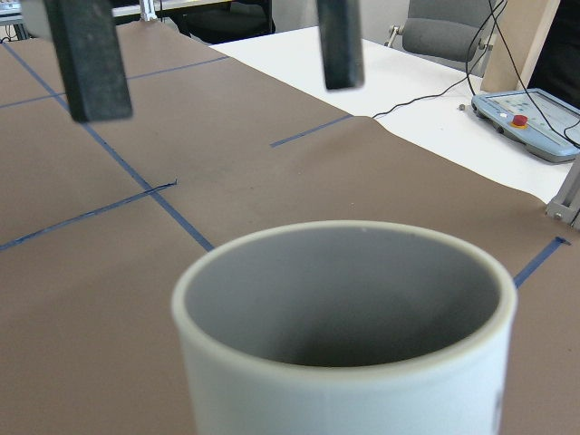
How far back is the brown table @ x=99, y=298 relative to the spot at pixel x=265, y=380, as seen by the camera? Answer: around 0.340 meters
So how far away from us is the white cup @ x=344, y=381 in this picture? Answer: around 0.078 meters
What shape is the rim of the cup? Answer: The rim of the cup is round.
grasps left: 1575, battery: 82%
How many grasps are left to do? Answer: There are 1575 grasps left to do.
I want to know how far the white cup @ x=344, y=381 is from the brown table @ x=99, y=298. Answer: around 0.402 meters
So how far away from us is the spot at pixel x=450, y=88 in this picture? Answer: around 1.183 meters
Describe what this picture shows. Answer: A white cup stands close to the camera beneath two dark gripper fingers, on a brown surface marked with blue tape, with chairs and a control panel with a red button in the background.
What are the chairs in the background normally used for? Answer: They are normally used for sitting on.
